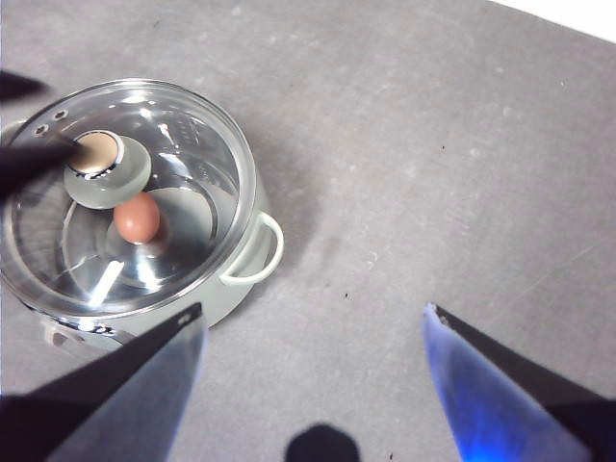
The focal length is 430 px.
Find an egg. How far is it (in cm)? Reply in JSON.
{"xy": [138, 217], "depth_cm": 42.6}
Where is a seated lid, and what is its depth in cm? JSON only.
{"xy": [192, 192], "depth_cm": 50.9}
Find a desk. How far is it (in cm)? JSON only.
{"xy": [432, 145], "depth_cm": 56.5}
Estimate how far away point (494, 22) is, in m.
0.648
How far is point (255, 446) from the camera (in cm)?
43.0
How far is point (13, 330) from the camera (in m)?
0.473
